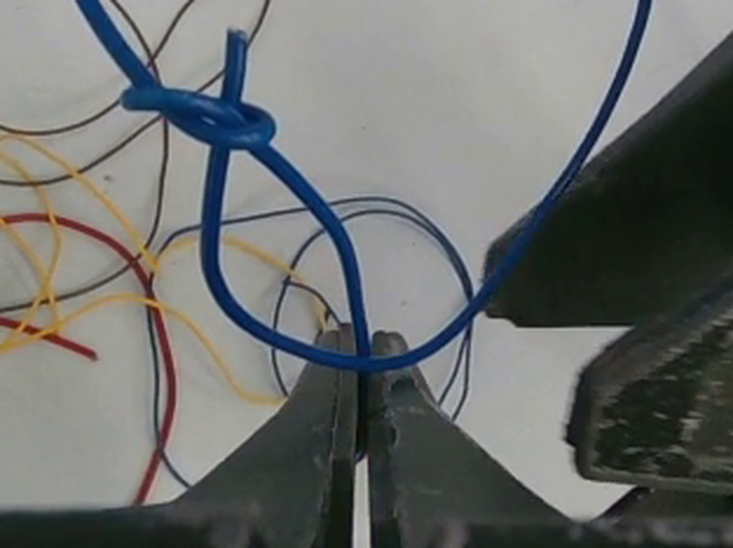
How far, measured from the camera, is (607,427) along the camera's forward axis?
0.342 ft

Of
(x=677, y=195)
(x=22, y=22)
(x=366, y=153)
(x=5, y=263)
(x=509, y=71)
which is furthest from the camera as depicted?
(x=509, y=71)

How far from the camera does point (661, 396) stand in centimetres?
10.3

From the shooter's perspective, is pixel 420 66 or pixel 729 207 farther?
pixel 420 66

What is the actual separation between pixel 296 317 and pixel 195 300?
46 mm

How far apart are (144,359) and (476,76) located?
227 mm

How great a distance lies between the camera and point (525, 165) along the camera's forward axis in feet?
1.563

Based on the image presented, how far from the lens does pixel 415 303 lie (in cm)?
43.5

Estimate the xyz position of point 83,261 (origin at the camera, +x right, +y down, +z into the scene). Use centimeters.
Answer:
(-11.9, -0.6, 38.5)

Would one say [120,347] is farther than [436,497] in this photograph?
Yes

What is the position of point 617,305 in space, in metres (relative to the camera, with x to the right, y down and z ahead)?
(0.042, 0.005, 0.153)

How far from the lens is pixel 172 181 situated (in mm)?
408

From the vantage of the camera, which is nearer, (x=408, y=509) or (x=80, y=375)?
(x=408, y=509)

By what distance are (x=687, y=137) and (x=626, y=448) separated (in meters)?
0.062

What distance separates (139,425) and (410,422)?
0.294 m

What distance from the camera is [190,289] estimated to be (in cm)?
39.9

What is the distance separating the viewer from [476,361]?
43.9 cm

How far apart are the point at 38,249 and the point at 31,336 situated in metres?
0.036

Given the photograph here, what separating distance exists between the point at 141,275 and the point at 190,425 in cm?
6.7

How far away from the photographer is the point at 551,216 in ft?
0.485

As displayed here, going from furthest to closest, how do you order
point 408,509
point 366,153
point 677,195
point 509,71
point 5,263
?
1. point 509,71
2. point 366,153
3. point 5,263
4. point 677,195
5. point 408,509

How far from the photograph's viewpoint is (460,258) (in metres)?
0.449

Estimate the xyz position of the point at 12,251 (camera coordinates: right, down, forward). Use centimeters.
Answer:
(-14.5, -0.9, 37.6)
